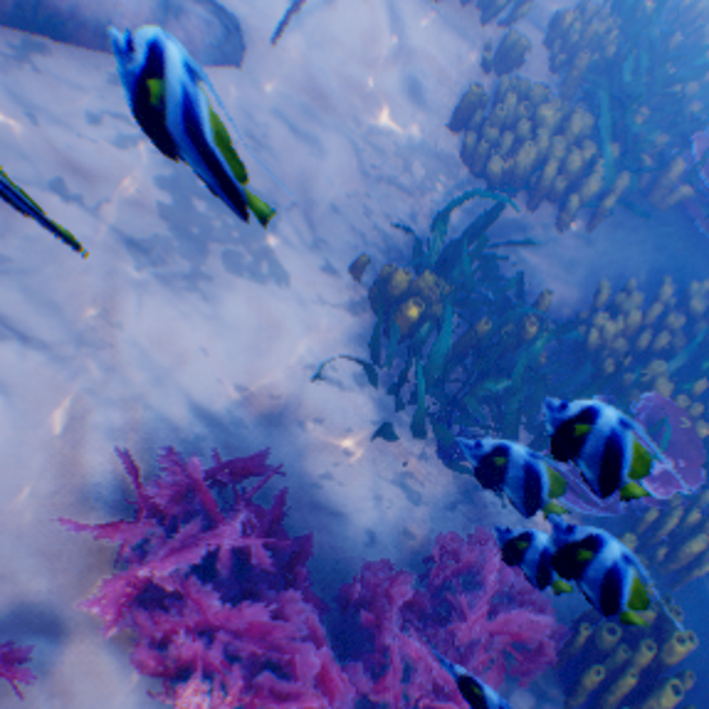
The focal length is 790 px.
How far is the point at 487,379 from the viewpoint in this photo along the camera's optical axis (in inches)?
276

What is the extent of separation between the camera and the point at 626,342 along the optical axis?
299 inches

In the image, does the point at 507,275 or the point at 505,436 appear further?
the point at 507,275

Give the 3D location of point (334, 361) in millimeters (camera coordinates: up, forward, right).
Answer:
(-101, 6610, -129)

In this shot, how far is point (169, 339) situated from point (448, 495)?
2482 millimetres

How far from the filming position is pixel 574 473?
668 cm

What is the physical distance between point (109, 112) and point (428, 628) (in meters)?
4.69

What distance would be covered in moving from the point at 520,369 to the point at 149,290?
2996mm

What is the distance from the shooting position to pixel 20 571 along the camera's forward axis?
15.0 ft

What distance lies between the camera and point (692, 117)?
33.9ft

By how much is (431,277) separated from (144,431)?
283 cm

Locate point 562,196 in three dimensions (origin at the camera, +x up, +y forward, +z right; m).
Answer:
(1.69, 8.89, 2.34)

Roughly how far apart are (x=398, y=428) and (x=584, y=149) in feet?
12.6

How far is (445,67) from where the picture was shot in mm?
9224

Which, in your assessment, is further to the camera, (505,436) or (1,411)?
(505,436)

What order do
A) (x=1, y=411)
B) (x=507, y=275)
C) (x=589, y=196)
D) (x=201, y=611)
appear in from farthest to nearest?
(x=589, y=196)
(x=507, y=275)
(x=1, y=411)
(x=201, y=611)

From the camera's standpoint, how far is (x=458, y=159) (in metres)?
8.86

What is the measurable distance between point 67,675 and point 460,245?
486 cm

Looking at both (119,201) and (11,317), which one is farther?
(119,201)

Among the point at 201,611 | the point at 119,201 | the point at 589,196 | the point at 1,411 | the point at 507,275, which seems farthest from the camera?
the point at 589,196

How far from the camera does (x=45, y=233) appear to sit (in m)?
5.93

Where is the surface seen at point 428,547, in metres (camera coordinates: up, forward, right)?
(-1.52, 5.98, 0.59)

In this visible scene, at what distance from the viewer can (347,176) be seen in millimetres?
7969
